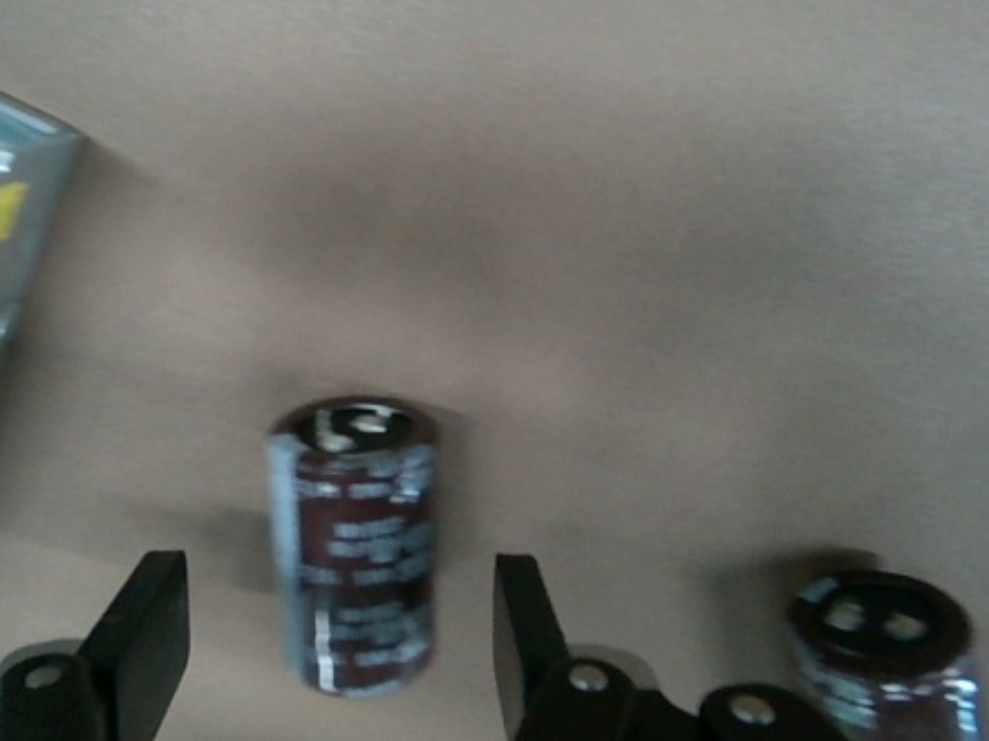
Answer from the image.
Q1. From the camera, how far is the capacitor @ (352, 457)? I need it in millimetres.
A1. It's about 141 millimetres away.

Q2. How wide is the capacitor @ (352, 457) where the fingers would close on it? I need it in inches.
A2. 1.1 inches

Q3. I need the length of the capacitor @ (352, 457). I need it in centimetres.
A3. Somewhere around 5.2 centimetres.

